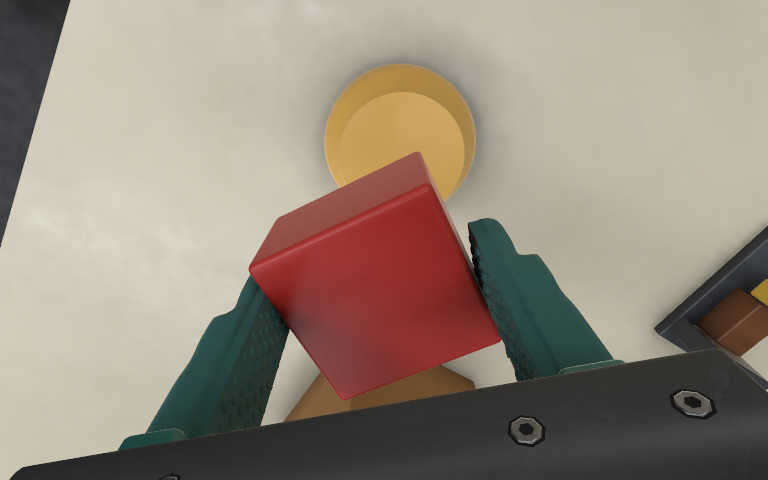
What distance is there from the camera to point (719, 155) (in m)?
0.362

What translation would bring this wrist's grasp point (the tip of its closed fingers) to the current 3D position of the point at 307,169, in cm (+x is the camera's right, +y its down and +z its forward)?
(-6.4, -7.0, 21.4)

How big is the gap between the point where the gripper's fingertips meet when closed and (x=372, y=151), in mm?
168

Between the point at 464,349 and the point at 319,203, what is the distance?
0.070 meters

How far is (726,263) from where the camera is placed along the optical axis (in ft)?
1.327

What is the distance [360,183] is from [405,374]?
0.218ft

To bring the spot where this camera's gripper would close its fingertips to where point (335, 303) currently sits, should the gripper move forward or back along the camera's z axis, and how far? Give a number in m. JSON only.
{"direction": "back", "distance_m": 0.022}

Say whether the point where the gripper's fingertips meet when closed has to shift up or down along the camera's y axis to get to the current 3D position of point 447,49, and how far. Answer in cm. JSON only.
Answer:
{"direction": "up", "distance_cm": 15.5}

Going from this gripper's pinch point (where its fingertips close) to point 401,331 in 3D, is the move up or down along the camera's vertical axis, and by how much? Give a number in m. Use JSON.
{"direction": "down", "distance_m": 0.020}

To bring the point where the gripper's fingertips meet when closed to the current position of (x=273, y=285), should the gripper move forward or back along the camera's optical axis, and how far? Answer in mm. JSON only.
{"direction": "back", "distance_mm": 24}

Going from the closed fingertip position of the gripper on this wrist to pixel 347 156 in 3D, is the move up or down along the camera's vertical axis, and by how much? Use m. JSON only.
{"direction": "up", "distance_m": 0.069}

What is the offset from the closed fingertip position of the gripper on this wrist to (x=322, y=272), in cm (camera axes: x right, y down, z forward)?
(-1.6, 0.0, -2.6)

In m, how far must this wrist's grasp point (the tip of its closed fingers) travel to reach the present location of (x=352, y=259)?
0.029

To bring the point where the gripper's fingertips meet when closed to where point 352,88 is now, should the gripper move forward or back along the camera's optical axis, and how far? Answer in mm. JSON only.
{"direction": "forward", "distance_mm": 160}

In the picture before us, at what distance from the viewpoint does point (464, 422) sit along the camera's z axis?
0.192ft

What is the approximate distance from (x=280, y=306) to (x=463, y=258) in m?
0.057

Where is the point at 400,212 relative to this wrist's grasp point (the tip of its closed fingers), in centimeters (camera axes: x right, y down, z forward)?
(0.7, -1.7, -3.4)

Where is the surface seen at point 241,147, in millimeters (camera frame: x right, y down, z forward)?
(-120, -78, 358)

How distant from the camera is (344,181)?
12.57 inches

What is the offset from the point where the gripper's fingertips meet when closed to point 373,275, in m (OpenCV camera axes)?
(-0.001, 0.001, -0.026)
